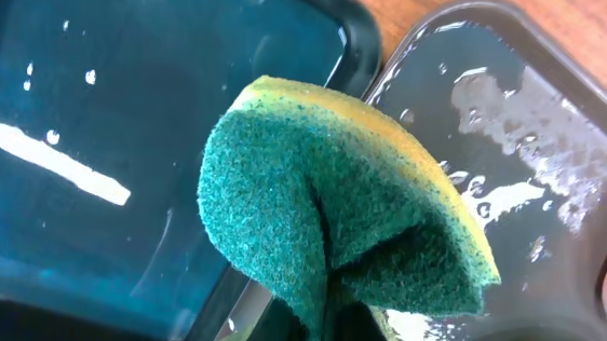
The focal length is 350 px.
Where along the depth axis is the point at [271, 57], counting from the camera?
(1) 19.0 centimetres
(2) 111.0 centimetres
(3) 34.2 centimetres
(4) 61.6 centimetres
1
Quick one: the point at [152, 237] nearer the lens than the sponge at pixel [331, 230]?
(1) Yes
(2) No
2
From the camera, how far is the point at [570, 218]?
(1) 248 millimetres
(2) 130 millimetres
1
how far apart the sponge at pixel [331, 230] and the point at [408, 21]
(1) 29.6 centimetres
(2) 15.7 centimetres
2
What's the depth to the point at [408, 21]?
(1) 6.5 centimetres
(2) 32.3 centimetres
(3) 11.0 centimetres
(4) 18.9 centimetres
4
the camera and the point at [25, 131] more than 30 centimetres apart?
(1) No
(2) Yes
1
